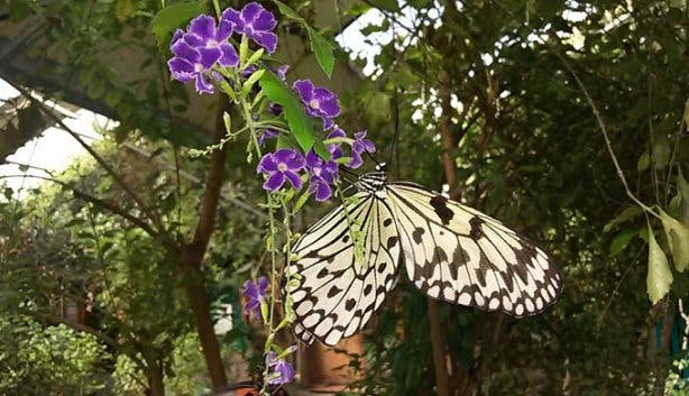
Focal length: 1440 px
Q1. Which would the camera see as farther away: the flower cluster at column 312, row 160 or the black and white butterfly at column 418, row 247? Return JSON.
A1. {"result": "black and white butterfly"}

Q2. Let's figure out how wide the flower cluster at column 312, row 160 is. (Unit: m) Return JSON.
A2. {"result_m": 0.039}

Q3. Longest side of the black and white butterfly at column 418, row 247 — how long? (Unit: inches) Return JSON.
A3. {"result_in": 4.4}

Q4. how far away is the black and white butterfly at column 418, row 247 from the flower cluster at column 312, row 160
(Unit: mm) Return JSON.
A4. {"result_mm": 118}

